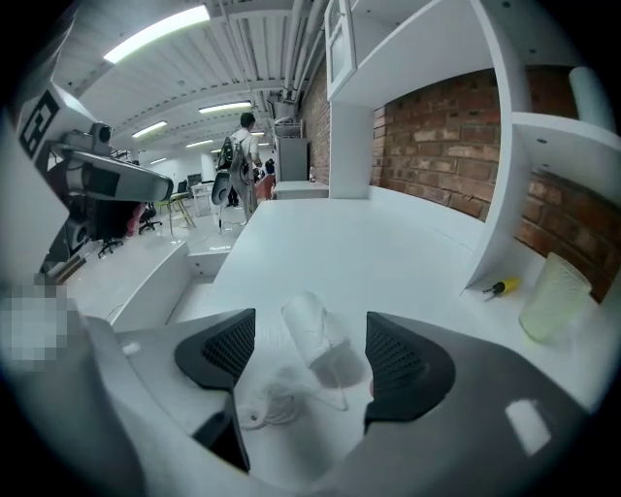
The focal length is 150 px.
- point (x=259, y=293) distance from viewpoint: 18.6 cm.
- point (x=173, y=230) camera distance: 247.4 cm.
- farther target (point (x=259, y=219), point (x=333, y=289)): Point (x=259, y=219).
- range delta point (x=279, y=142) minus point (x=378, y=179): 146.8 cm.
- point (x=345, y=288) depth value: 19.4 cm.
- measured distance point (x=333, y=289) to point (x=259, y=219): 36.4 cm.
